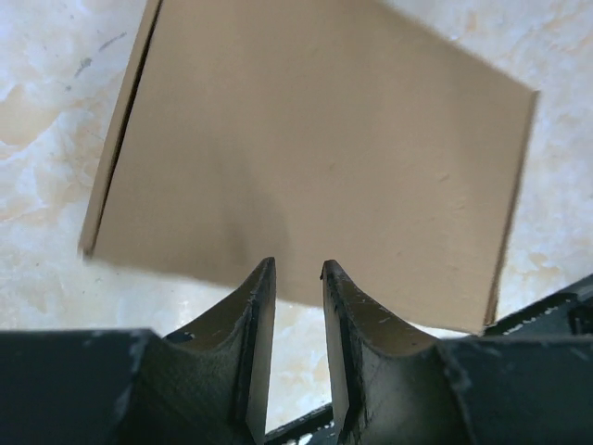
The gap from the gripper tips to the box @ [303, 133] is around nine centimetres.
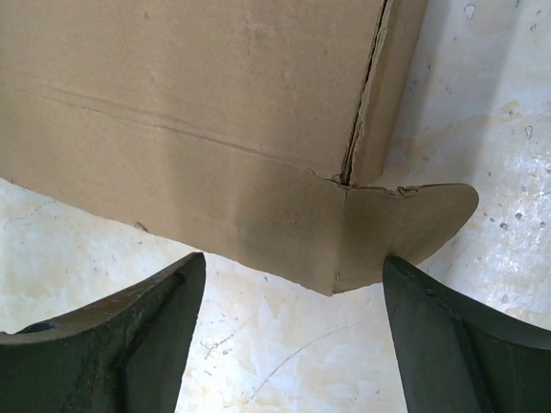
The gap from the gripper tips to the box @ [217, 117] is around six centimetres.
